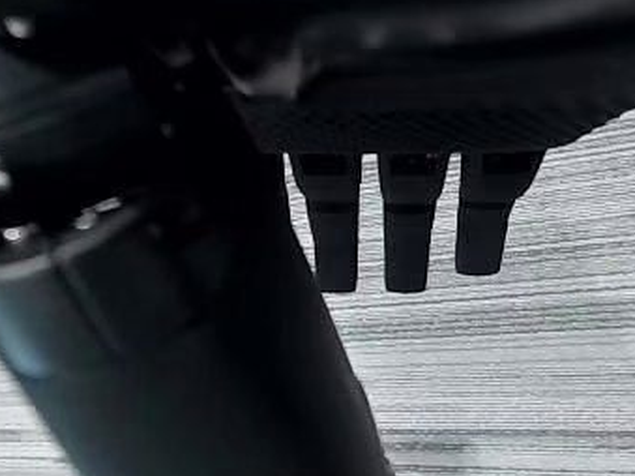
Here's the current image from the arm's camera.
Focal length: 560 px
Operator: Quick sanity check: pixel (326, 220) more than 10 cm out from the camera?
Robot: Yes
Operator: What's the range from the camera to pixel (561, 203) (cm)?
Robot: About 61.6 cm
Operator: Depth to pixel (561, 128), please. Use cm.
Robot: About 7.1 cm
Operator: Pixel (416, 165) and pixel (561, 203): distance (cm)?
Robot: About 53.3 cm
Operator: Report the depth value at pixel (489, 242). Use cm.
Robot: About 15.1 cm
Operator: Which sits in front relative to the camera, pixel (579, 178) or pixel (416, 165)?
Robot: Pixel (416, 165)
Operator: i need the depth for pixel (339, 280)
Use cm.
Robot: About 16.5 cm
Operator: How far would I have to move to get from pixel (489, 242) to pixel (561, 128) in a straight line (cm)?
Robot: About 8.3 cm
